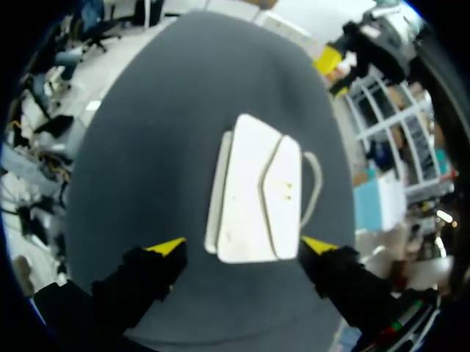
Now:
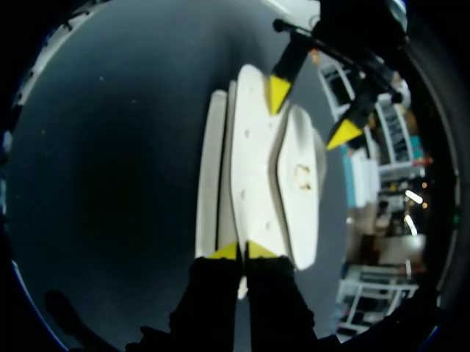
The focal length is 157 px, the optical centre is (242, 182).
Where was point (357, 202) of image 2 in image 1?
[383, 225]
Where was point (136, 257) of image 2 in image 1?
[167, 229]
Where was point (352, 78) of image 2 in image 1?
[379, 96]
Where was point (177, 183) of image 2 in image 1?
[199, 190]
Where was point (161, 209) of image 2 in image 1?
[188, 203]
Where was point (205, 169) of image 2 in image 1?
[217, 183]
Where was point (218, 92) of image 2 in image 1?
[227, 133]
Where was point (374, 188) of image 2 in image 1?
[401, 210]
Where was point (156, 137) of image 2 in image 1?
[188, 162]
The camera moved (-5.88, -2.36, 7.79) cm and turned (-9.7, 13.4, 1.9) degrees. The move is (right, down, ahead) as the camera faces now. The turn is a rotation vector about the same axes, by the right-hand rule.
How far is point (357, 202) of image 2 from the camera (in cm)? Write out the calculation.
Match in image 1: (383, 225)
Lens distortion: too large to triangulate
Estimated depth ≈ 127.6 cm
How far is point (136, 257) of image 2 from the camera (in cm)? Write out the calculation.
Match in image 1: (167, 229)
Lens distortion: too large to triangulate
Estimated depth ≈ 9.6 cm
